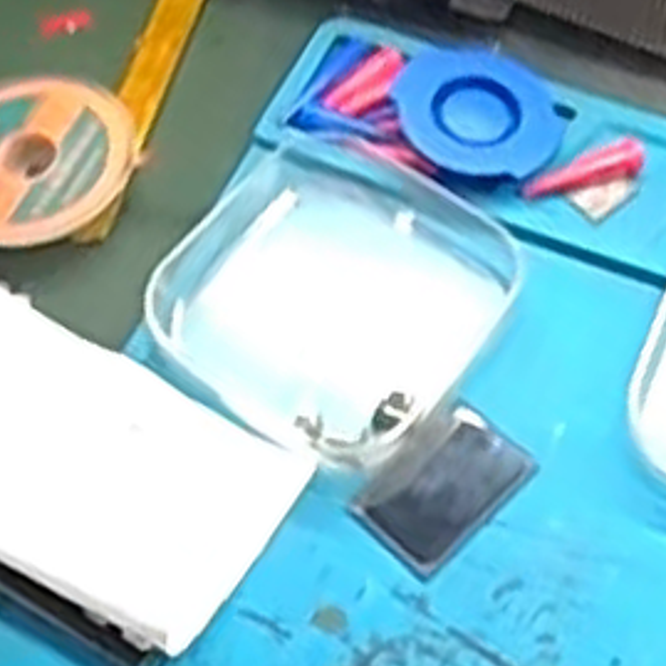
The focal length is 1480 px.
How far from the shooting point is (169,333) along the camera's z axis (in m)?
0.31

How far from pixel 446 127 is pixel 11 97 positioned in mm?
98

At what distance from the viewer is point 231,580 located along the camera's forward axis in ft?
0.94

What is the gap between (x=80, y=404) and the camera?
303 millimetres

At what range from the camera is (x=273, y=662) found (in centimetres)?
27.7

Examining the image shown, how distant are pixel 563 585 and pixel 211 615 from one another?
6.6 cm

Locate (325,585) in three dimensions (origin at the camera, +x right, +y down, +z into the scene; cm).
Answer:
(-0.1, 4.7, 28.4)

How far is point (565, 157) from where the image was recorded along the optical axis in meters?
0.32

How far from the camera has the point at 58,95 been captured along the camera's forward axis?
13.20 inches

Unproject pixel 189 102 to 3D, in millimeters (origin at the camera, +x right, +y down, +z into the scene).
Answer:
(-33, -54, 347)

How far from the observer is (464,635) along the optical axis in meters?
0.28

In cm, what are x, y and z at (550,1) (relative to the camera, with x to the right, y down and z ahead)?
(5.1, -7.8, 34.1)

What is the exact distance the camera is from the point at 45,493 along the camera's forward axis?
29.4 centimetres

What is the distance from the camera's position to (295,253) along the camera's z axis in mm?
319
